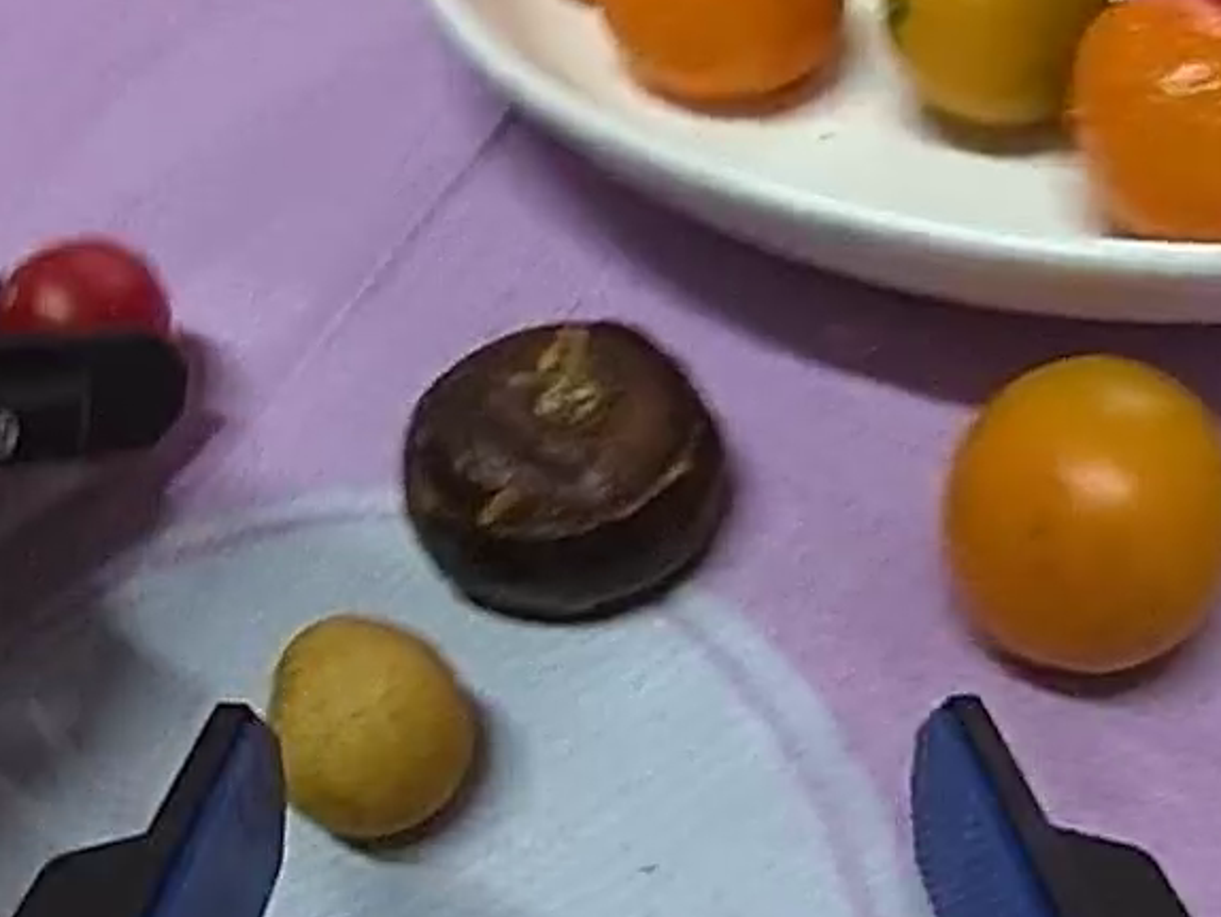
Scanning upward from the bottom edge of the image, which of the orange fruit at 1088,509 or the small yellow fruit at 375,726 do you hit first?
the small yellow fruit
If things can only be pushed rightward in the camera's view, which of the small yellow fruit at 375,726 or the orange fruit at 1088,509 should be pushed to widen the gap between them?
the orange fruit
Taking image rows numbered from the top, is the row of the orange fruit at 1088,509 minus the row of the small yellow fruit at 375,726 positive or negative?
negative
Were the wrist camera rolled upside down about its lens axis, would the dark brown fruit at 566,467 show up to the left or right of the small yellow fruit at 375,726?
left
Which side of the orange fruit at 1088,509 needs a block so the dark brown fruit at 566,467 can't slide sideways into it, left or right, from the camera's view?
left
